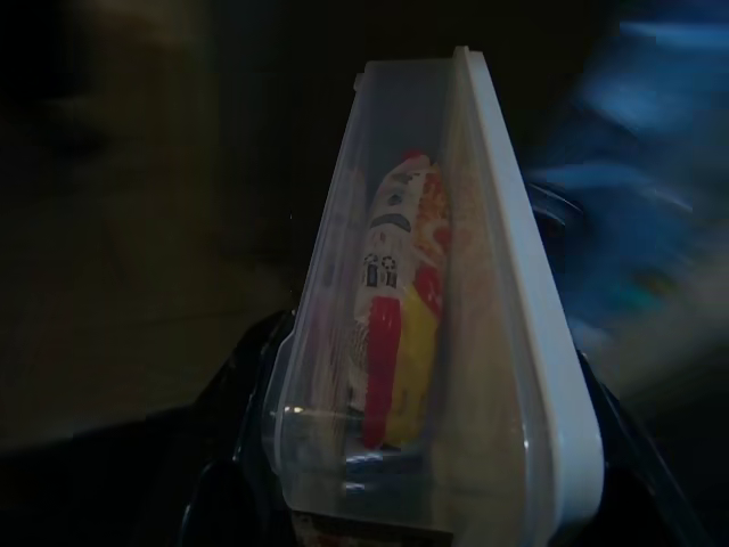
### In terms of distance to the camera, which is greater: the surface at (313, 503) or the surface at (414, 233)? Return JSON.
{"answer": "surface at (414, 233)"}

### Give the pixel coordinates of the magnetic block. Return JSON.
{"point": null}

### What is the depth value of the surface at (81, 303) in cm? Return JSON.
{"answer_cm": 94.8}

